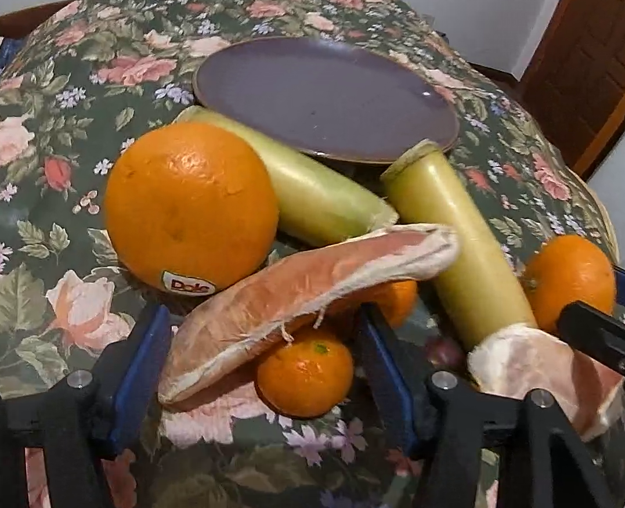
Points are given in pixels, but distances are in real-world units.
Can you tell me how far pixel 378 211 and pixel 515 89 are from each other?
2430 mm

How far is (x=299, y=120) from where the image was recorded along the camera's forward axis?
0.22 meters

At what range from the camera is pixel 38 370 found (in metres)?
0.09

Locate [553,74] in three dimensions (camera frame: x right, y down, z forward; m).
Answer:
(1.497, -0.997, 1.574)

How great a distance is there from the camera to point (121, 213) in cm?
10.9

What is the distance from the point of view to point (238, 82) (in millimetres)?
231

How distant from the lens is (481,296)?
14.1cm

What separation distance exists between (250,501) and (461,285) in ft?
0.38

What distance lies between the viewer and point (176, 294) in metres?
0.12

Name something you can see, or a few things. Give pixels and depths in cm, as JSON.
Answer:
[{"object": "dark grape", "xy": [443, 352], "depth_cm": 13.9}, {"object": "empty purple plate", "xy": [320, 105], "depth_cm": 24.1}, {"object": "small mandarin", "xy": [304, 375], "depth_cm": 10.9}, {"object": "pomelo wedge", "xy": [292, 288], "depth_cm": 10.4}, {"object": "large Dole orange", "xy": [190, 204], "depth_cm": 10.9}]

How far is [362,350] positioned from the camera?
107mm

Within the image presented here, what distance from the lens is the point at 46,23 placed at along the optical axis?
0.35 metres

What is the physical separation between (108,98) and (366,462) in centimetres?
24.8

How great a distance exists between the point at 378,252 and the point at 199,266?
0.197 ft

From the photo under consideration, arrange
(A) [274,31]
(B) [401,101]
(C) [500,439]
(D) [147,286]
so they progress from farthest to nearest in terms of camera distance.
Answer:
(A) [274,31] → (B) [401,101] → (D) [147,286] → (C) [500,439]

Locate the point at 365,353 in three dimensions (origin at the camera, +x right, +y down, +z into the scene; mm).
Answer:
(17, 30, 105)

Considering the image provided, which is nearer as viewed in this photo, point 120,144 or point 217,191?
point 217,191

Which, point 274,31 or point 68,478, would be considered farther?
point 274,31
